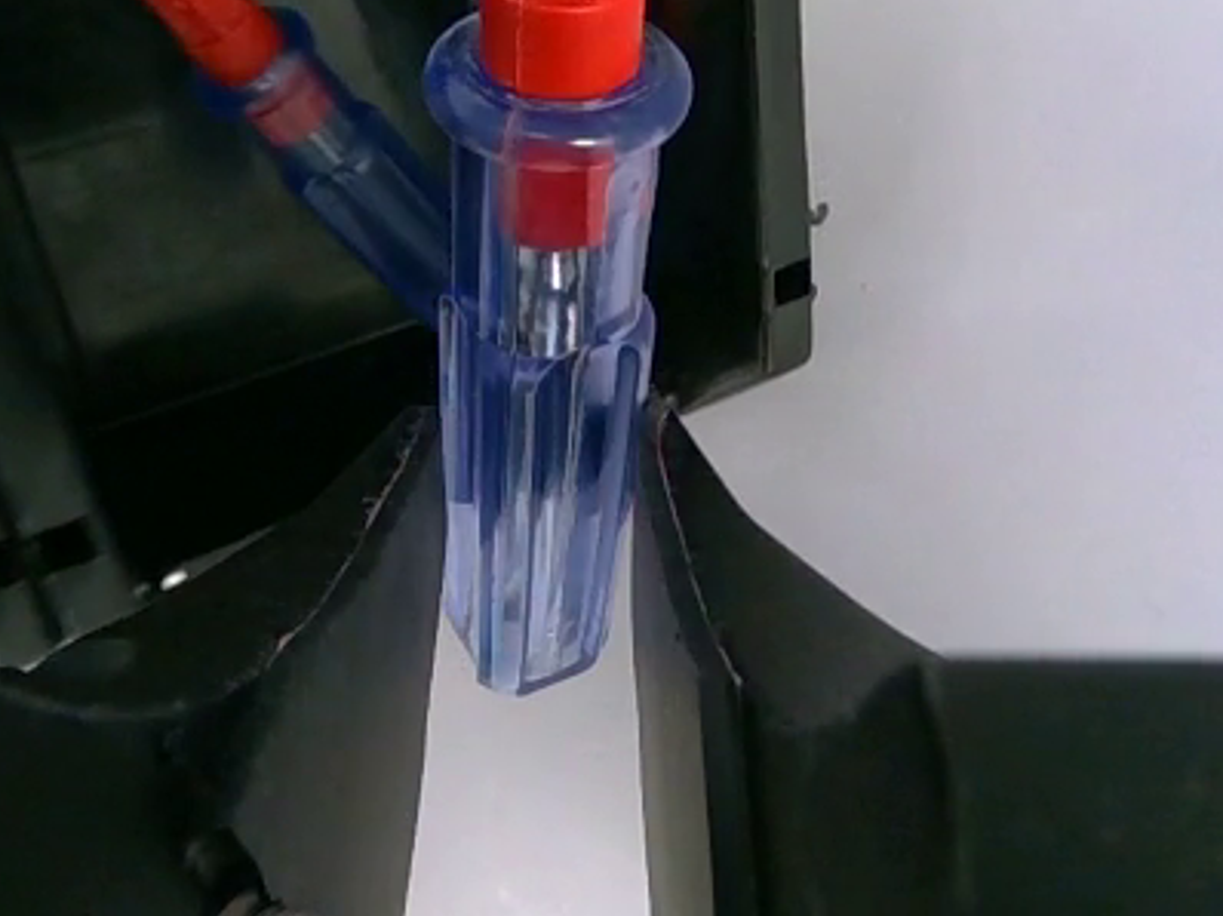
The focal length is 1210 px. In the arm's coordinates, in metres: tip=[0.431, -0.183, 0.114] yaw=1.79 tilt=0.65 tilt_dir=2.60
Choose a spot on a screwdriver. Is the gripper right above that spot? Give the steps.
Screwdriver: pixel (560, 96)
Going straight down, the gripper lands at: (539, 435)
Error right in the image: about -0.011 m
Error up in the image: about 0.052 m
Image right, in the arm's axes = (cos(yaw), sin(yaw)) = (cos(1.79), sin(1.79)) = (-0.217, 0.976)
Image up, in the arm's axes = (-sin(yaw), cos(yaw)) = (-0.976, -0.217)
Move = error right * image right + error up * image up = -0.011 * (-0.217, 0.976) + 0.052 * (-0.976, -0.217) = (-0.048, -0.022) m
Target = tip + move = (0.431, -0.183) + (-0.048, -0.022) = (0.383, -0.205) m
Length of the move = sqrt((-0.048)^2 + (-0.022)^2) = 0.053 m
Lined up (within 0.02 m)? 0.053 >= 0.02, so no
